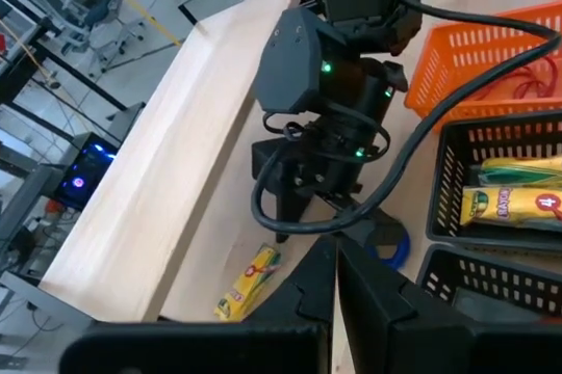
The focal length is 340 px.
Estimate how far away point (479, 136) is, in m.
0.291
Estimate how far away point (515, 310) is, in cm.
24.6
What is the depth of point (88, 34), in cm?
397.7
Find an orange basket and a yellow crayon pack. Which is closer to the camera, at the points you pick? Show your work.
Orange basket: pixel (466, 47), depth ≈ 35.8 cm
Yellow crayon pack: pixel (556, 209), depth ≈ 23.9 cm
Depths: 23.9 < 35.8
Closer to the camera: yellow crayon pack
